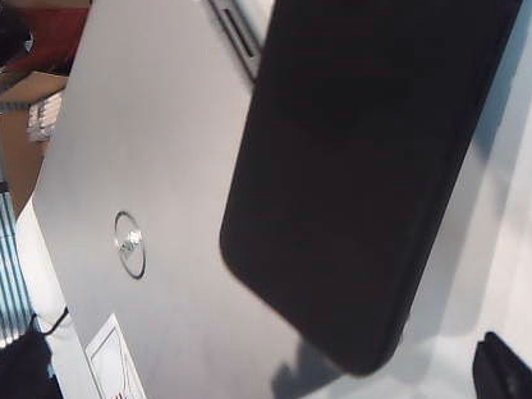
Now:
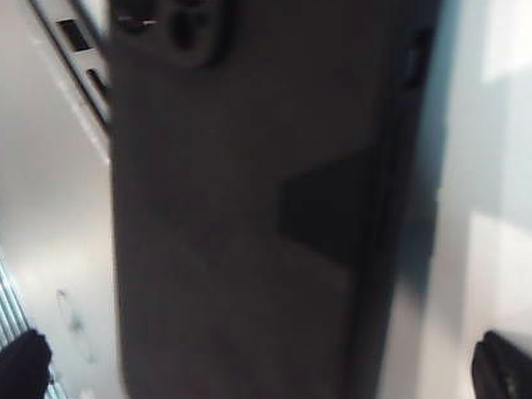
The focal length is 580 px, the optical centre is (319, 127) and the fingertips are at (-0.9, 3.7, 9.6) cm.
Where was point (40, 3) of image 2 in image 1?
out of view
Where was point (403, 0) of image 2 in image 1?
out of view
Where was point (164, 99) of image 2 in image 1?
[328, 11]
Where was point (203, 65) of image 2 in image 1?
out of view
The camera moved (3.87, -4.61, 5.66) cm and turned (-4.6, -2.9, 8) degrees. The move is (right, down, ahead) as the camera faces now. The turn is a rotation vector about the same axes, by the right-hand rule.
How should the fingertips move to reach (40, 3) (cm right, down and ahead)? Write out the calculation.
Same point in image 1: out of view, so can't triangulate
Depth by eye ~ 19.5 cm
Right of the camera = (x - centre x) * depth / focal length = (40 - 319) * 19.5 / 580 = -9.4 cm
Down from the camera = (y - centre y) * depth / focal length = (3 - 127) * 19.5 / 580 = -4.2 cm
From the fingertips = (right, down, depth) - fingertips = (-9.4, -4.2, 19.5) - (-0.9, 3.7, 9.6) = (-8.5, -7.9, 9.9) cm
Between the fingers? no
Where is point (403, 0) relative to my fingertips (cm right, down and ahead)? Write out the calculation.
Same point in image 1: out of view, so can't triangulate
Depth by eye ~ 8.1 cm
Right of the camera = (x - centre x) * depth / focal length = (403 - 319) * 8.1 / 580 = 1.2 cm
Down from the camera = (y - centre y) * depth / focal length = (0 - 127) * 8.1 / 580 = -1.8 cm
From the fingertips = (right, down, depth) - fingertips = (1.2, -1.8, 8.1) - (-0.9, 3.7, 9.6) = (2.1, -5.5, -1.5) cm
Between the fingers? no
